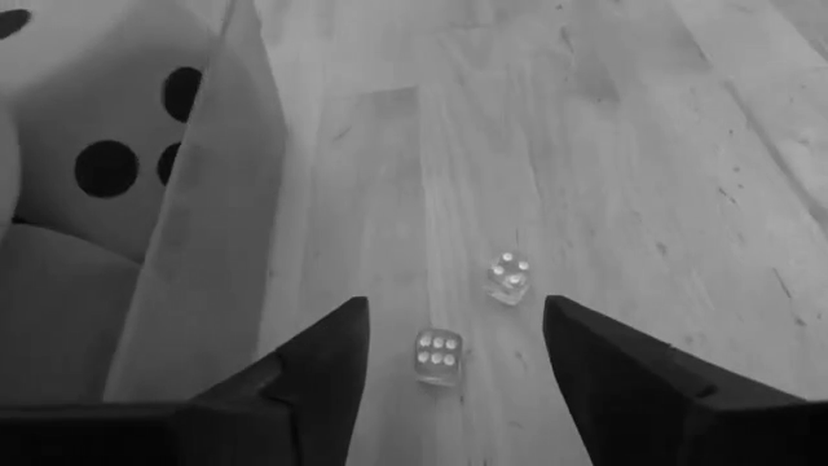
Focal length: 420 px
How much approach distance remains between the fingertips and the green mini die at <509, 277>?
roughly 26 mm
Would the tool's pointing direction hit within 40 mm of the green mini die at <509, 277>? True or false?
true
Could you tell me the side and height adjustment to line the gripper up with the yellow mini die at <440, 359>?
left 3 mm, down 19 mm
